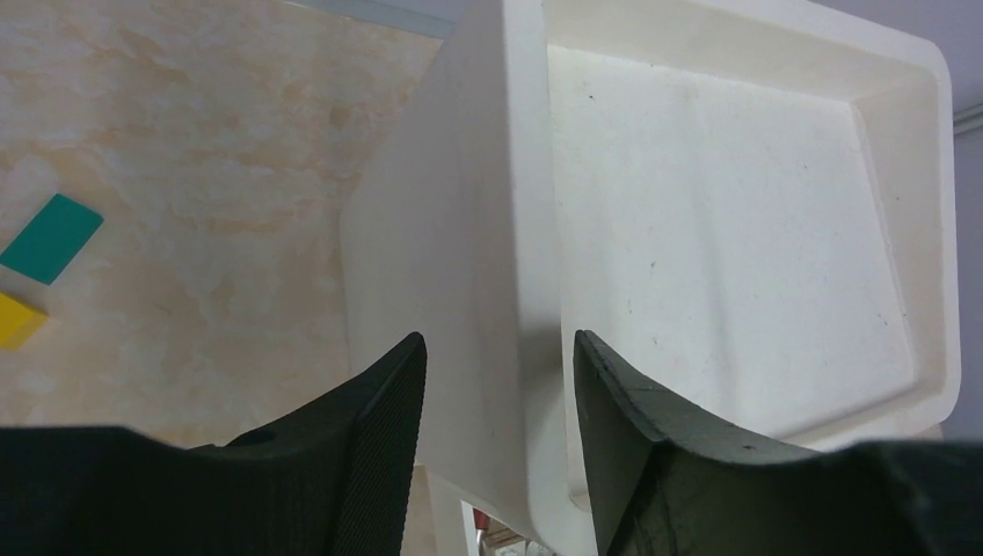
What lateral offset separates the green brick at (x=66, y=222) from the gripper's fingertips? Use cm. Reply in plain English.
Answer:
Centering the tool tip on the green brick at (x=66, y=222) calls for a sideways translation of 26.3 cm left.
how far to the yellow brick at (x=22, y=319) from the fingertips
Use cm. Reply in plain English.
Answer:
The straight-line distance between the gripper tips and the yellow brick at (x=22, y=319) is 29.2 cm.
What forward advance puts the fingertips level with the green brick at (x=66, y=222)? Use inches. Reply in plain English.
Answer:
In the pointing direction, the distance still to close between the jaws and the green brick at (x=66, y=222) is 5.4 in.
